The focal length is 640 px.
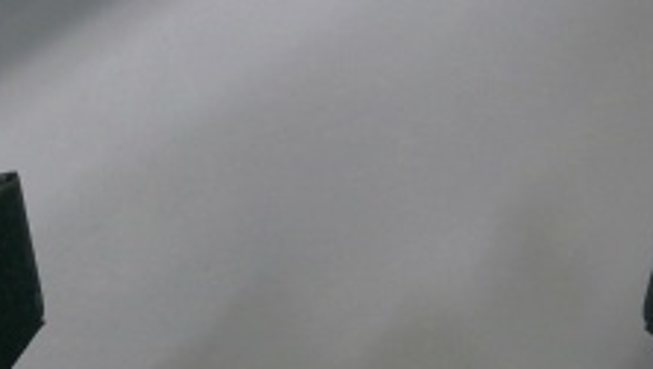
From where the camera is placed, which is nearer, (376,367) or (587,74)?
(376,367)

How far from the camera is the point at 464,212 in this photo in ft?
0.46

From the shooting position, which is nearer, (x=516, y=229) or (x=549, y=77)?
(x=516, y=229)

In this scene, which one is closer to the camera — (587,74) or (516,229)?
(516,229)

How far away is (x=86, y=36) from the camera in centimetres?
17.3

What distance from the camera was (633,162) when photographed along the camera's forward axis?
0.15 meters

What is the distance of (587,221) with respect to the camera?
138mm

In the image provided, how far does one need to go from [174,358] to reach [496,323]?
6.5cm

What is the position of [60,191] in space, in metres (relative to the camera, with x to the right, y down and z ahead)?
(-0.063, 0.002, 0.147)

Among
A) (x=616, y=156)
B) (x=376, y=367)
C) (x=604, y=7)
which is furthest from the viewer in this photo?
(x=604, y=7)

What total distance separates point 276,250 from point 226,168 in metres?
0.03

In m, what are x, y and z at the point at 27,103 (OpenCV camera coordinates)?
(-0.077, -0.021, 0.161)

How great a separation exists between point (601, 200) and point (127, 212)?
0.10m

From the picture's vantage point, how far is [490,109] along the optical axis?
15.5cm

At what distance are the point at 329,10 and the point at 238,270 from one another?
0.08m

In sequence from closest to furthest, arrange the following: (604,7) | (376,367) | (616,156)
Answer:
1. (376,367)
2. (616,156)
3. (604,7)

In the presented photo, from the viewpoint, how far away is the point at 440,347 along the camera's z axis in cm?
12.5

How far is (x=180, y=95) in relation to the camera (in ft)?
0.53

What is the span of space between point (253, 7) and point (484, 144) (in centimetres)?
7.4

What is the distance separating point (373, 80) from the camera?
161 mm

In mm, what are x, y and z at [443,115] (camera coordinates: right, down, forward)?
(28, -16, 155)

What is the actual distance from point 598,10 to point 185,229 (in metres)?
0.12

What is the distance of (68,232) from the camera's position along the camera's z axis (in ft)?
0.46
